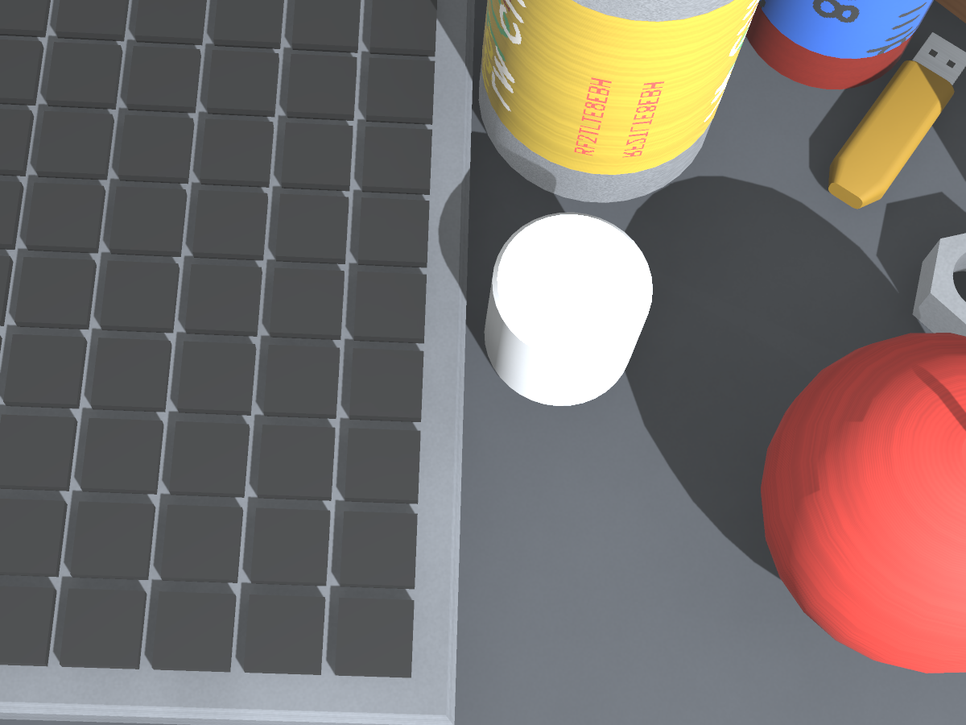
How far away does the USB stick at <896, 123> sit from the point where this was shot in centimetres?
approx. 38.8 centimeters
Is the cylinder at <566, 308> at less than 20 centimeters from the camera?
no
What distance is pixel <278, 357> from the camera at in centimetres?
approx. 34.7 centimeters
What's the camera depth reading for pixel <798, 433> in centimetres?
approx. 31.7 centimeters
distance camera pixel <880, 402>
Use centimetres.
approx. 30.5 centimeters
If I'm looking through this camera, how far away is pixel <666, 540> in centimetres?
approx. 35.5 centimeters
